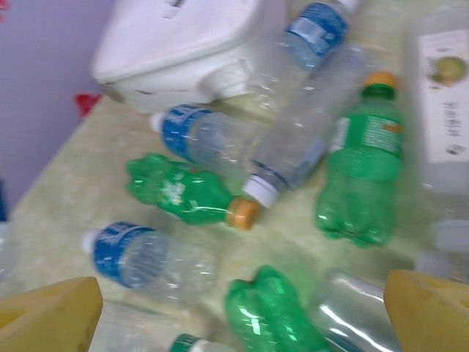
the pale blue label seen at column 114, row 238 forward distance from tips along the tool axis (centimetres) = 17
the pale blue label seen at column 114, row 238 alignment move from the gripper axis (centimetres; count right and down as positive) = (-13, 11)
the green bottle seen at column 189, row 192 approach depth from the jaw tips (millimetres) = 180
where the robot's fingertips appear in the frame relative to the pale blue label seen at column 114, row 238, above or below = below
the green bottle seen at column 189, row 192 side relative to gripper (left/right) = left
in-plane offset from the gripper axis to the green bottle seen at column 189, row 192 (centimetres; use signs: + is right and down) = (-5, 6)
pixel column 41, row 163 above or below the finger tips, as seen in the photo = above
